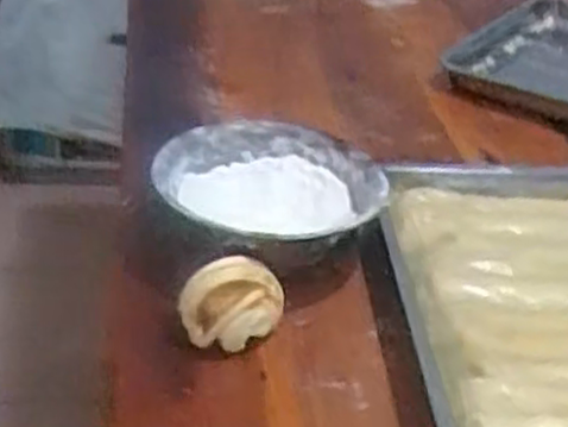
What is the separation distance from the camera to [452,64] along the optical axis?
53.90 inches

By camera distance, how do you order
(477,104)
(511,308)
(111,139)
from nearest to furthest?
(511,308) < (477,104) < (111,139)

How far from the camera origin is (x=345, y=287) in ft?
2.843

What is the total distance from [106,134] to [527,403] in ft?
5.532

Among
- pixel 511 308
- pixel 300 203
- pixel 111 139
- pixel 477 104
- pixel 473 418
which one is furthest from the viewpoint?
pixel 111 139

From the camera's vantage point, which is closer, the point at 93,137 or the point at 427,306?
the point at 427,306

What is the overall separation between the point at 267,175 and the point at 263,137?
0.139 ft

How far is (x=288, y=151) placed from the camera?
3.220ft

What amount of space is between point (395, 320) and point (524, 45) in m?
0.805

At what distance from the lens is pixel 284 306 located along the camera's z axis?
31.85 inches

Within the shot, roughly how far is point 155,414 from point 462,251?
0.362m

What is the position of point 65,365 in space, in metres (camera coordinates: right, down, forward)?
(-0.436, 0.304, 1.770)

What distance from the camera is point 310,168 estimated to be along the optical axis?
3.172 ft

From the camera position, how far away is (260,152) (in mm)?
975

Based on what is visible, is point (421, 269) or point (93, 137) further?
point (93, 137)

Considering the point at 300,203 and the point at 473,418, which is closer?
the point at 473,418

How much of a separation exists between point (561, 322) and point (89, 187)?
1745mm

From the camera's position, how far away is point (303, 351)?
775 millimetres

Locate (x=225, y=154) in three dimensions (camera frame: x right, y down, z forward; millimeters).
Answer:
(-64, -65, 970)

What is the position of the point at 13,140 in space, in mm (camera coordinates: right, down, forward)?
(-720, -193, 2377)

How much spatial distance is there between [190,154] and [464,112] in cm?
47.4

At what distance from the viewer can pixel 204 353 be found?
2.453ft

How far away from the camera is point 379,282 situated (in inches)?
34.17
